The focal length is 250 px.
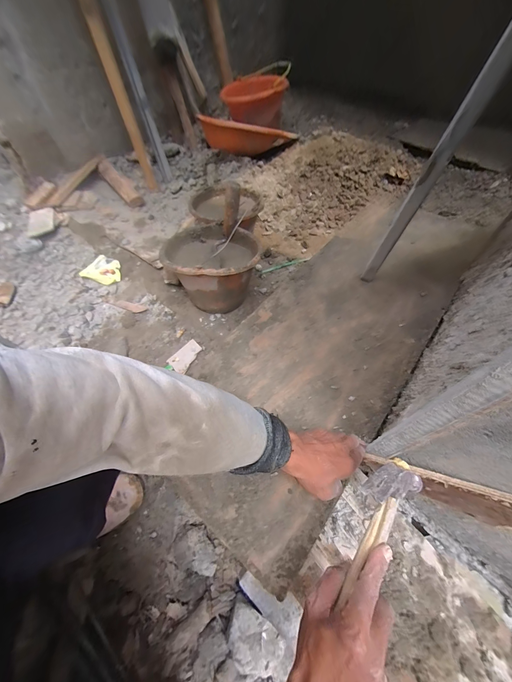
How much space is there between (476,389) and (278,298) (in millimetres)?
475

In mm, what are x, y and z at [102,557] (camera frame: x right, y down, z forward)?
(-292, 413, 477)

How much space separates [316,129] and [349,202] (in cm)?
47.3

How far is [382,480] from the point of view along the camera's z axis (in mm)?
285

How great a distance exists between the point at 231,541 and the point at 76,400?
0.330m

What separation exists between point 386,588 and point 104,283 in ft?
3.313

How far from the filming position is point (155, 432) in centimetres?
25.4

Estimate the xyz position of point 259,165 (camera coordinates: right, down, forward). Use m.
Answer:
(0.015, -0.731, 1.042)

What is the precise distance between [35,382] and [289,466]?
29.3cm

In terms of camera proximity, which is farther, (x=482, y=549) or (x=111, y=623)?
(x=111, y=623)

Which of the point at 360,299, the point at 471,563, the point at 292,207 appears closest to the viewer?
the point at 471,563

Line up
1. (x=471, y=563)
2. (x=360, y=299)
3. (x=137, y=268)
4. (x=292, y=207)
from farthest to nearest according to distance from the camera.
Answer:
1. (x=292, y=207)
2. (x=137, y=268)
3. (x=360, y=299)
4. (x=471, y=563)

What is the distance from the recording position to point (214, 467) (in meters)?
0.295

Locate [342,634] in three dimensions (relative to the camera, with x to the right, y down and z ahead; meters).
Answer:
(0.083, 0.280, 0.239)

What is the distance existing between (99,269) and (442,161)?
950 millimetres

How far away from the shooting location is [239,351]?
22.27 inches

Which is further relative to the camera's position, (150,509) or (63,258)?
(63,258)

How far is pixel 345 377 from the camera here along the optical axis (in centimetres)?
52.2

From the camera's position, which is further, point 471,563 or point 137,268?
point 137,268

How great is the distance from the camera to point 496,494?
0.282m

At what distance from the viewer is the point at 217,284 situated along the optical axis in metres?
0.625

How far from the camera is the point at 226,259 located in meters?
0.673

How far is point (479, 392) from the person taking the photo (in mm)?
214
